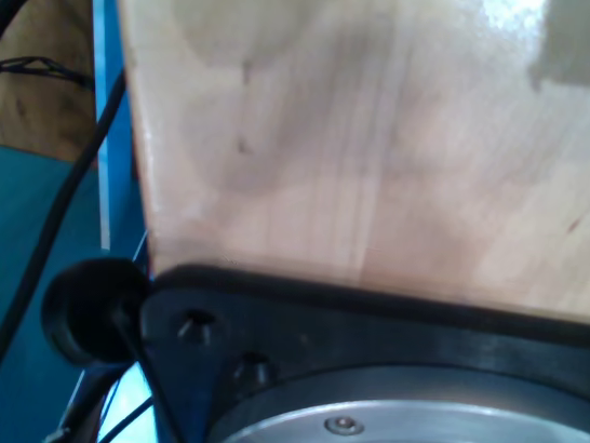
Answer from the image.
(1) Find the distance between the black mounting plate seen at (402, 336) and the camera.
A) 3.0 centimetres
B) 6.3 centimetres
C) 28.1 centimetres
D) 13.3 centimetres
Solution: D
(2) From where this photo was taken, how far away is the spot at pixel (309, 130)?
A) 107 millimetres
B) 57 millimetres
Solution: A
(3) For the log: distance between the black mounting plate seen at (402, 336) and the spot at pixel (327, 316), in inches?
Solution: 0.6 inches
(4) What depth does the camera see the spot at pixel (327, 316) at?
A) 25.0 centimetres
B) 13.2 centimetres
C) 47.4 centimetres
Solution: B
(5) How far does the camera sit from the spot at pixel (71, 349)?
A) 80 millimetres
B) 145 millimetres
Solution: B
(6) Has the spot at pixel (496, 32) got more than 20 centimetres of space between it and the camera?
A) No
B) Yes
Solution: A
